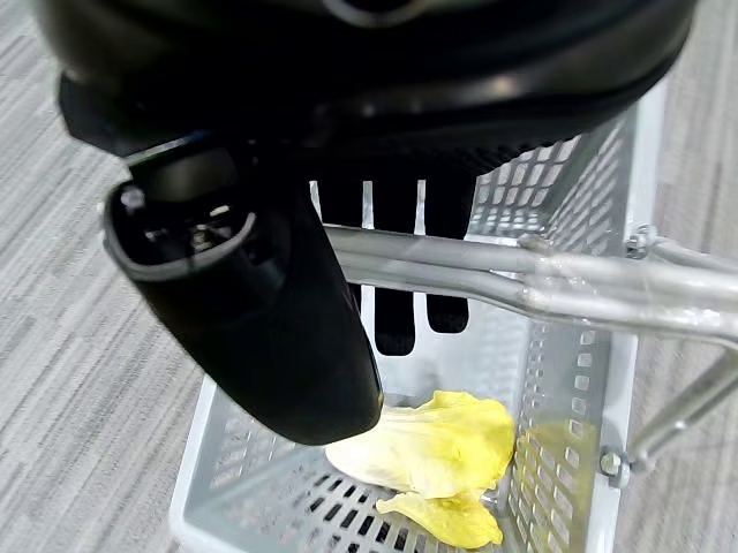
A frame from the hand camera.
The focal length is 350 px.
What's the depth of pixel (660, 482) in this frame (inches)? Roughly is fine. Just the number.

20

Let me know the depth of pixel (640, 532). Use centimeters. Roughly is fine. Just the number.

49

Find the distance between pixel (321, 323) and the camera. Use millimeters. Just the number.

70

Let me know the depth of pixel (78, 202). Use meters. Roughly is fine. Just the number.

0.95

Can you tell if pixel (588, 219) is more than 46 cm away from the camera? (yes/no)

No

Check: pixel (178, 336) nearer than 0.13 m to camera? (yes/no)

Yes

